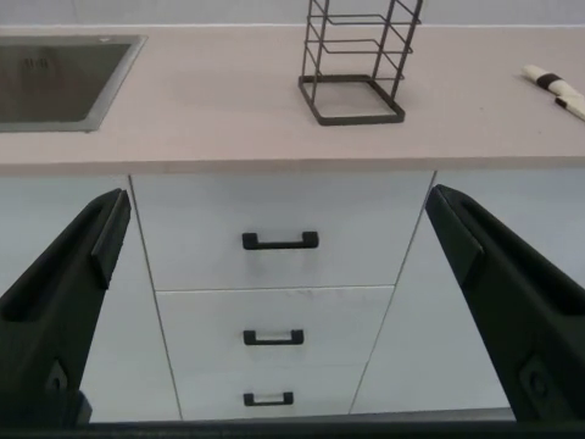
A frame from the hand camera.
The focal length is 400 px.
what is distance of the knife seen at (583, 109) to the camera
The knife seen at (583, 109) sits about 23.5 in away.

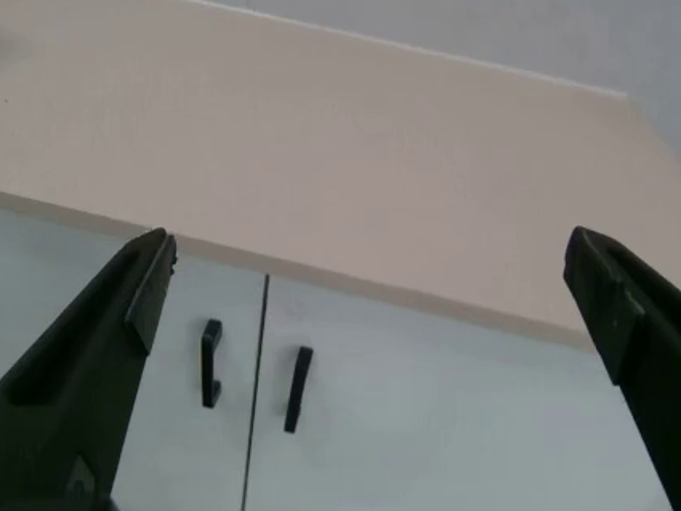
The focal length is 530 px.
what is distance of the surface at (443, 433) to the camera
The surface at (443, 433) sits about 21.5 in away.

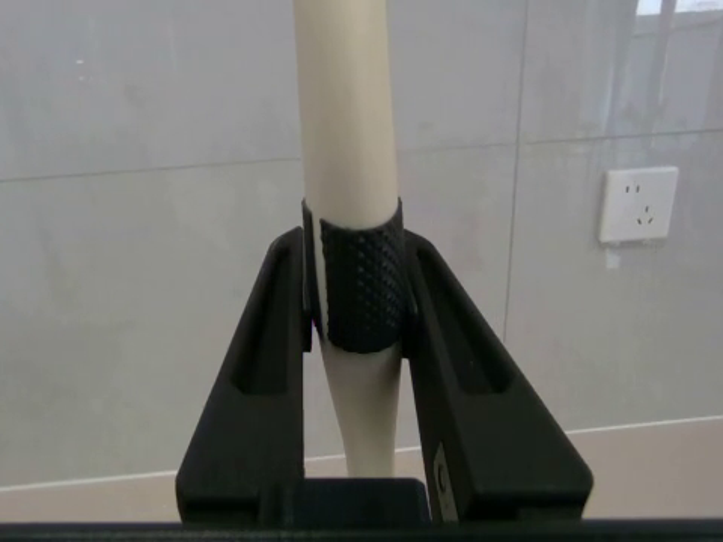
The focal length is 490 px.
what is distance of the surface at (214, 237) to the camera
The surface at (214, 237) sits about 22.1 in away.

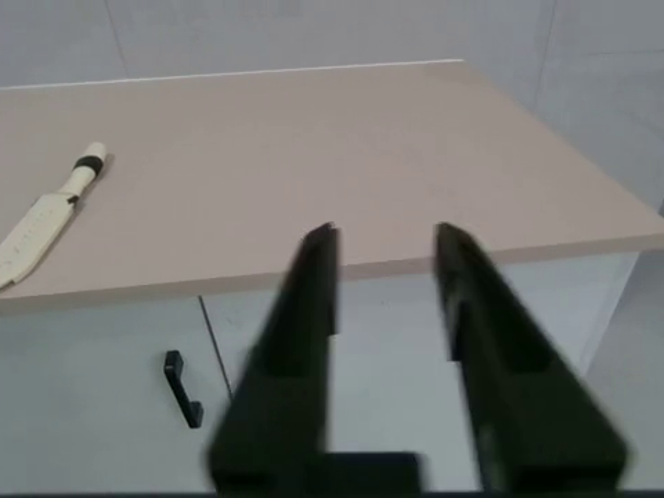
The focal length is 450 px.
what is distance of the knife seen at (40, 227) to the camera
The knife seen at (40, 227) sits about 15.9 in away.

